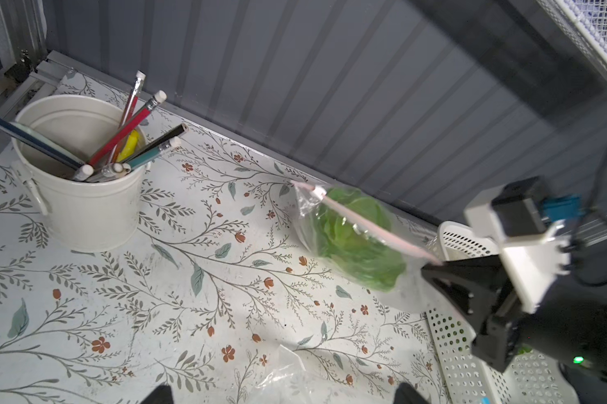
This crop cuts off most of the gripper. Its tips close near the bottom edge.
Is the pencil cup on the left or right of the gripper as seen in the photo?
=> Left.
